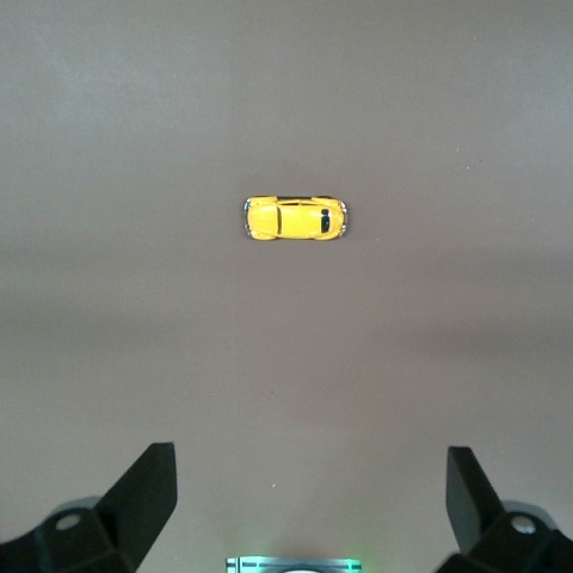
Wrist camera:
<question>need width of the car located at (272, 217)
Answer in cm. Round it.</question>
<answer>4 centimetres.</answer>
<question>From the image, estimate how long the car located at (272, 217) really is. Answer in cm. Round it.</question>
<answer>11 centimetres.</answer>
